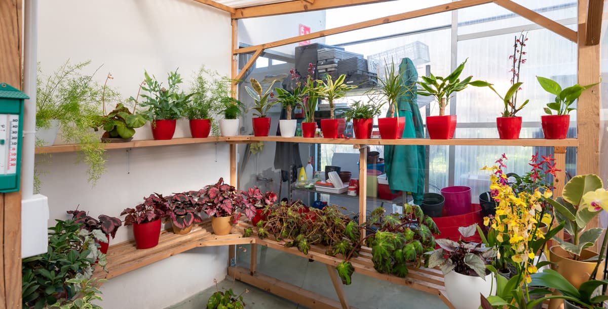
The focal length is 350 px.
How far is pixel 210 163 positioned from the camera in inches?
128

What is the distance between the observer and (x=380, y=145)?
2.53 metres

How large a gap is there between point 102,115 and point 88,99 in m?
0.13

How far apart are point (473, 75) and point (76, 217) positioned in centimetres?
268

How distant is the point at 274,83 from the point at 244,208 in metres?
1.14

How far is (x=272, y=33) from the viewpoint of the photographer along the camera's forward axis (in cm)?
325

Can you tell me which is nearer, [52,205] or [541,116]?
[541,116]

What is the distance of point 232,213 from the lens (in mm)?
2873

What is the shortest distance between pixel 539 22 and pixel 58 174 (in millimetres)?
3051

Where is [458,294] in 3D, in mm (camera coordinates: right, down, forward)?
(726, 658, 1646)

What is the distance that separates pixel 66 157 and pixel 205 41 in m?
1.46

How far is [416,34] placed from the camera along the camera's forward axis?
2.43 metres

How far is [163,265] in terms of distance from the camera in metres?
2.91

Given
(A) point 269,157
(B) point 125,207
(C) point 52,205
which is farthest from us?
(A) point 269,157

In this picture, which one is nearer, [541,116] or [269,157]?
[541,116]

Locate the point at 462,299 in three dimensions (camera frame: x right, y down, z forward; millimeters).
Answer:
(742, 677, 1633)

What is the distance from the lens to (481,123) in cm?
220

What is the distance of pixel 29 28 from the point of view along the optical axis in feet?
3.55

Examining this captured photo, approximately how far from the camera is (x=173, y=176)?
2955 mm

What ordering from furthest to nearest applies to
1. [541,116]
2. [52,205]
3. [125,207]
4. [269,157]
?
1. [269,157]
2. [125,207]
3. [52,205]
4. [541,116]

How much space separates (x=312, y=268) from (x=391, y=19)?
2.08m

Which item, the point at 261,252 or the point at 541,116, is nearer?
the point at 541,116

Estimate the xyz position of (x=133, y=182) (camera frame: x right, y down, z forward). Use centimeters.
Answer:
(-131, 22, 269)
